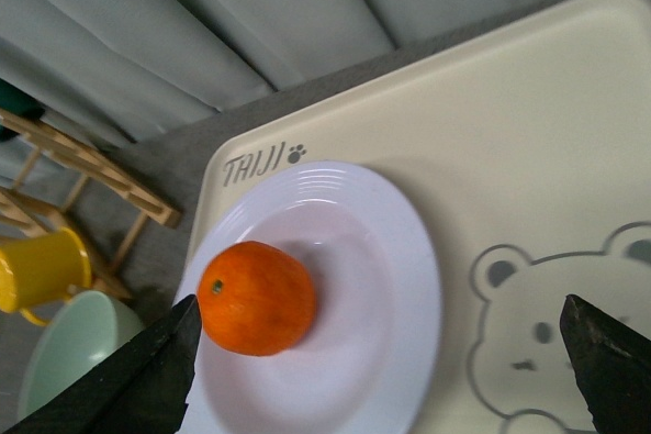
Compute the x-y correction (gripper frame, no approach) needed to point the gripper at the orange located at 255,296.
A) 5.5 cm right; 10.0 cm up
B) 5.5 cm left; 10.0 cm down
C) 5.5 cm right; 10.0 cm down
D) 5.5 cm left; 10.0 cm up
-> B)
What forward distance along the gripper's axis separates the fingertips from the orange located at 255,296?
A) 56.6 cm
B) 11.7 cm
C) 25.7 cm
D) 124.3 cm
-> B)
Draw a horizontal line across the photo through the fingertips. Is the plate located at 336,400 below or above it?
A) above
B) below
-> B)
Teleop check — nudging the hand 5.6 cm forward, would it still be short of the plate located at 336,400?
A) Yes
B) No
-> A)
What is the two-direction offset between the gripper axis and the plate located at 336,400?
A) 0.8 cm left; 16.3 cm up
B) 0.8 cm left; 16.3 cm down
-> B)
